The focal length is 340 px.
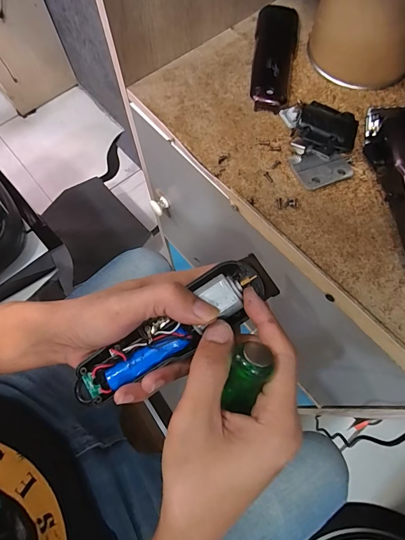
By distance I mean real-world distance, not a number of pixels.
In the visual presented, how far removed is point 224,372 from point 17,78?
1614 millimetres

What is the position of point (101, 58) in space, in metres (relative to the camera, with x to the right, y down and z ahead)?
(-0.352, -0.739, 1.189)

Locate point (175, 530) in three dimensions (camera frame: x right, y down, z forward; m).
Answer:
(-0.016, 0.152, 0.199)

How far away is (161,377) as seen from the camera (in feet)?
0.777

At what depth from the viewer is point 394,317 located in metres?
0.243

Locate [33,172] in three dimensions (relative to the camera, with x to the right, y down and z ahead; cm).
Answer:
(-69.4, -40.0, 140.2)

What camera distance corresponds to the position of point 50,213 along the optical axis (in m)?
1.141

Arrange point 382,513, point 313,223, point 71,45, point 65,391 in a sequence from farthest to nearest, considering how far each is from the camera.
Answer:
point 71,45
point 382,513
point 65,391
point 313,223

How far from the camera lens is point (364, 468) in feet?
3.232

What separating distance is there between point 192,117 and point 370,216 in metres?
0.181

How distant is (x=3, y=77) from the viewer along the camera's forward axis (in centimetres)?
132.3

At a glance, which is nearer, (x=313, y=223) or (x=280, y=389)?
(x=280, y=389)

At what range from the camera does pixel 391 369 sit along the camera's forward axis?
0.876 feet

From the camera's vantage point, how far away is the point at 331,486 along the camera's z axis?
0.522 m

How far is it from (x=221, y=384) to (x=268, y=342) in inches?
1.55

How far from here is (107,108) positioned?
1484 mm

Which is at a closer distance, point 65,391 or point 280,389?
point 280,389

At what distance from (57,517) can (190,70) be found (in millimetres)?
470

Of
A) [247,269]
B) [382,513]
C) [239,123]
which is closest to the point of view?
[247,269]

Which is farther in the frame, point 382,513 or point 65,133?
point 65,133

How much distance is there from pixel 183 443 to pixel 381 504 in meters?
1.010

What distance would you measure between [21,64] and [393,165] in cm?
160.1

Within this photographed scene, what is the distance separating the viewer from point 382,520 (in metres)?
0.877
